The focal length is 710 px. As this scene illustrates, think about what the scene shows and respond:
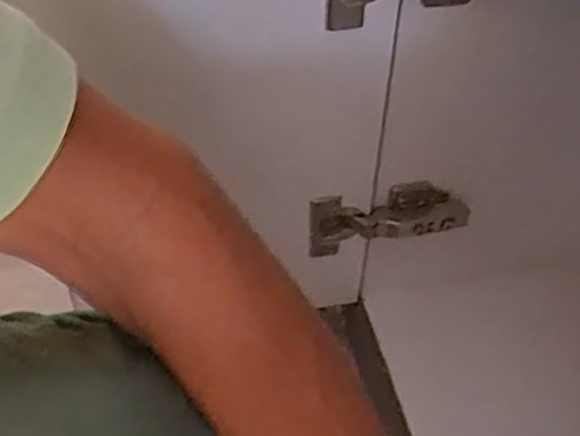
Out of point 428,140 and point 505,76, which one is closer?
point 505,76

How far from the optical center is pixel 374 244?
0.636 m

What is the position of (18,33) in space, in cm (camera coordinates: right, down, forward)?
(-8.7, -5.9, 22.2)

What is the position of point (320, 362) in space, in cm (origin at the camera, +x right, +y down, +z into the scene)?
(1.1, 5.2, 26.3)

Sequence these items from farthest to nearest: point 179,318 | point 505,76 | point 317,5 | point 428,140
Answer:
1. point 428,140
2. point 505,76
3. point 317,5
4. point 179,318

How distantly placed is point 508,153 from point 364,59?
7.50 inches

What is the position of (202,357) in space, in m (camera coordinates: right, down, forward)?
(-0.030, 0.048, 0.249)

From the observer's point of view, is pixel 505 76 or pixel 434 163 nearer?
pixel 505 76

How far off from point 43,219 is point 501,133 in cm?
43.5

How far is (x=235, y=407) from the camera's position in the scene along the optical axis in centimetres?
25.6

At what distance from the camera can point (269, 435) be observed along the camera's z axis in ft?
0.853

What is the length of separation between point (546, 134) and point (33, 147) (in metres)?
0.465

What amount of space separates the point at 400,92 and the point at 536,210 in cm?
18.2

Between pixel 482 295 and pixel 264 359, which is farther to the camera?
pixel 482 295

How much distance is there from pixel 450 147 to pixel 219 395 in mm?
381

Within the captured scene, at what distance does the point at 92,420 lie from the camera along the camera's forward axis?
0.232 m

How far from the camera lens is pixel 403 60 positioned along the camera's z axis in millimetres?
502

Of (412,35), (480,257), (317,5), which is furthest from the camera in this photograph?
(480,257)

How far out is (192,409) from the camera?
262 mm

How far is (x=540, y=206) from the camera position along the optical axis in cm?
62.6

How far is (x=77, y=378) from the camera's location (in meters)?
0.250

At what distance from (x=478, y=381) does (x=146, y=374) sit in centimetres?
50.7

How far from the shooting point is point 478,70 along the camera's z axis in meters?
0.513
